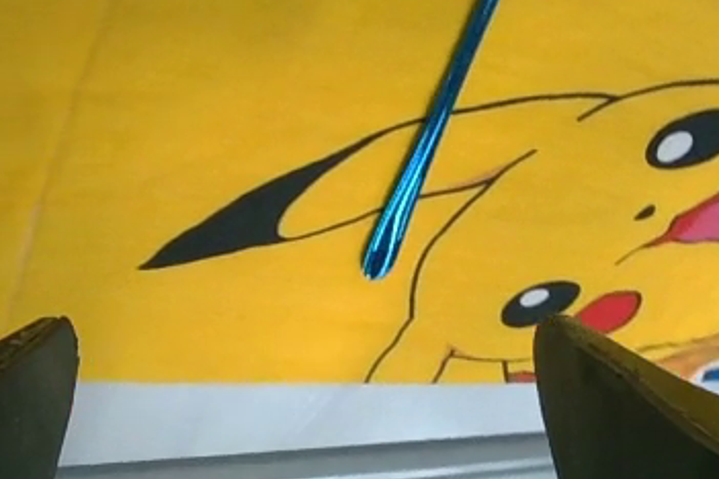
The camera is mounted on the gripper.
- Left or right of the gripper: the blue spoon?
- Right
- Please report the distance between the lens and the blue spoon.
- Roughly 24 centimetres
